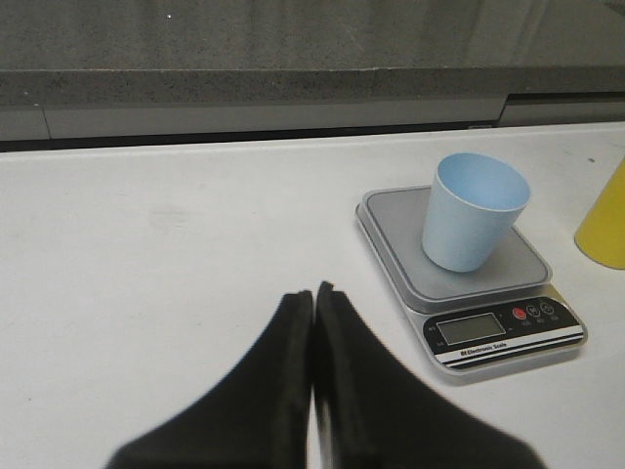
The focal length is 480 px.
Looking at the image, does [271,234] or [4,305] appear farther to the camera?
[271,234]

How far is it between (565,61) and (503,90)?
0.340ft

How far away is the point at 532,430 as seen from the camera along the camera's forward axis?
35.4 cm

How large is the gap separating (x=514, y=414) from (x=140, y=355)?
0.285 meters

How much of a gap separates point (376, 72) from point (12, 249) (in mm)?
426

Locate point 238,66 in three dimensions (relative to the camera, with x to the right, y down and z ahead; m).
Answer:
(-0.084, -0.164, 0.540)

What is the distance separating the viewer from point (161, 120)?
0.566 meters

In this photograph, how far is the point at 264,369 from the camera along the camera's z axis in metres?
0.081

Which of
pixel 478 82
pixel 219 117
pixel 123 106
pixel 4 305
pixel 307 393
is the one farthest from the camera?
pixel 478 82

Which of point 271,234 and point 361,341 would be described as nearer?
point 361,341

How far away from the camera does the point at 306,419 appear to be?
0.083 m

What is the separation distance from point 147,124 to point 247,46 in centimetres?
15.2

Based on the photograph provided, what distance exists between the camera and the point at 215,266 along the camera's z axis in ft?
1.446

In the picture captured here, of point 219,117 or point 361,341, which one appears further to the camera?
point 219,117

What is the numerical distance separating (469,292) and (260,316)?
0.176 m

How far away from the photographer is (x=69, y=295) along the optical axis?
0.399 m

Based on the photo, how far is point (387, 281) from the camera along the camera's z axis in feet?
1.474

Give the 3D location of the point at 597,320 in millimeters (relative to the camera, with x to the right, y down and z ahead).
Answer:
(259, 99, 441)

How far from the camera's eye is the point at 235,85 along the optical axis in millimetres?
544

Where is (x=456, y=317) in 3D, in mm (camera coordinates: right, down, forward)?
(119, 86, 398)

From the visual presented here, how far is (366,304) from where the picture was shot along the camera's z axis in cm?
42.6

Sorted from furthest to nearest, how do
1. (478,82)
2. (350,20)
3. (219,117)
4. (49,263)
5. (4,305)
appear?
1. (350,20)
2. (478,82)
3. (219,117)
4. (49,263)
5. (4,305)

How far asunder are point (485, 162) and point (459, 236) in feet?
0.244
